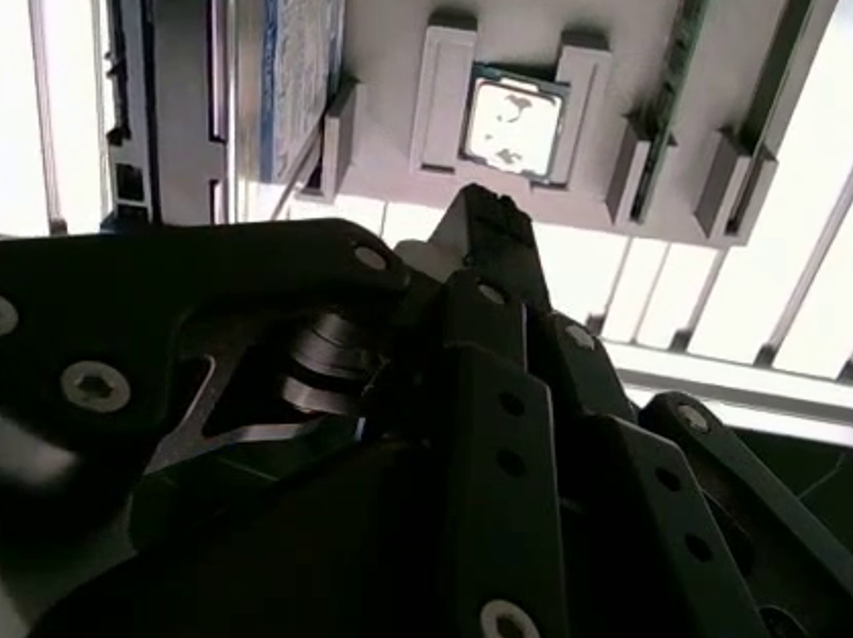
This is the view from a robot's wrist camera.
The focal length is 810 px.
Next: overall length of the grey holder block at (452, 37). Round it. Best guess, 2 in.
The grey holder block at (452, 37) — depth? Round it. Somewhere near 11 in.
